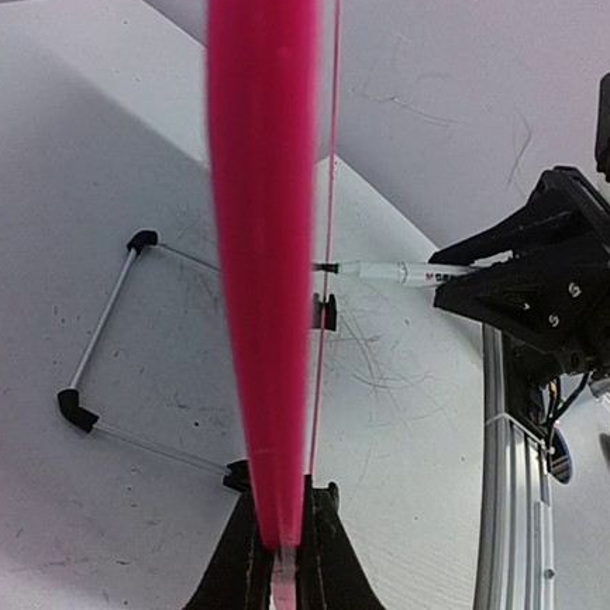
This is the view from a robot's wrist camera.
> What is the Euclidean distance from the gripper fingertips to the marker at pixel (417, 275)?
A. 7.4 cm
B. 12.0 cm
B
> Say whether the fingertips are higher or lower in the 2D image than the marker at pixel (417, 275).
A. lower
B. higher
A
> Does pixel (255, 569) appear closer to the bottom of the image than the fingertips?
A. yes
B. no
A
